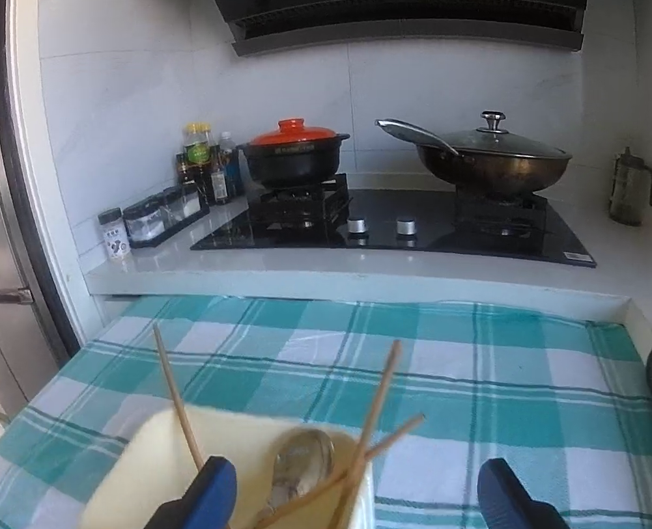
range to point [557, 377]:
412 millimetres.
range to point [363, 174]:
1130 millimetres.
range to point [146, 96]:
940 millimetres.
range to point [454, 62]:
933 millimetres.
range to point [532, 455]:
314 millimetres.
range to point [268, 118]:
1136 millimetres.
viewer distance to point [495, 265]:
587 millimetres.
